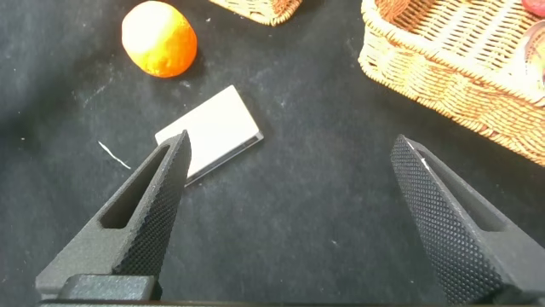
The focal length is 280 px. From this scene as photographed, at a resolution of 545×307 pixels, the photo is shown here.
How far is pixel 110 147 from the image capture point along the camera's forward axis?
0.32 meters

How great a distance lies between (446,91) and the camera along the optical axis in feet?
0.69

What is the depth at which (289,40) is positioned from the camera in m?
0.30

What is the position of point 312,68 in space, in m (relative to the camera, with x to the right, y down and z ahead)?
(0.042, -0.089, 0.282)

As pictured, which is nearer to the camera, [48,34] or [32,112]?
[32,112]

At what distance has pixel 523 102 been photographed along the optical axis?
17.0 centimetres

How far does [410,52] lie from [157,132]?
25.9cm

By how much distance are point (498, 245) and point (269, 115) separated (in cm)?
22.8

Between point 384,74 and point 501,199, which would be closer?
point 501,199

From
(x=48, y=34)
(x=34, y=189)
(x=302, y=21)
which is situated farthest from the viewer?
(x=48, y=34)

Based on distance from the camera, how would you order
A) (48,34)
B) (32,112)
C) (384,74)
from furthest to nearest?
(48,34)
(32,112)
(384,74)

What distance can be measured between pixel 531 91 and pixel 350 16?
18.0cm

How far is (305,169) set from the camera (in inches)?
9.99

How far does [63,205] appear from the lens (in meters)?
0.31

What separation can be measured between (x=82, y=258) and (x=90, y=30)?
437mm

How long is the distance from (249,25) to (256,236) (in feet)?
0.77

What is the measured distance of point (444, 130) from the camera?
230 mm

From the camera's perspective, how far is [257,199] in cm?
25.8

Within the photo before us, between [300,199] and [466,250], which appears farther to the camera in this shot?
[300,199]

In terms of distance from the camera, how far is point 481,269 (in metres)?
0.07

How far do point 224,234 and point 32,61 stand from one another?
1.322 feet

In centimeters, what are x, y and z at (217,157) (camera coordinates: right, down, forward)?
(-5.0, 0.1, 26.3)

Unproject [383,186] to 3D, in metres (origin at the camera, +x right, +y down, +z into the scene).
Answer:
(0.095, 0.025, 0.231)
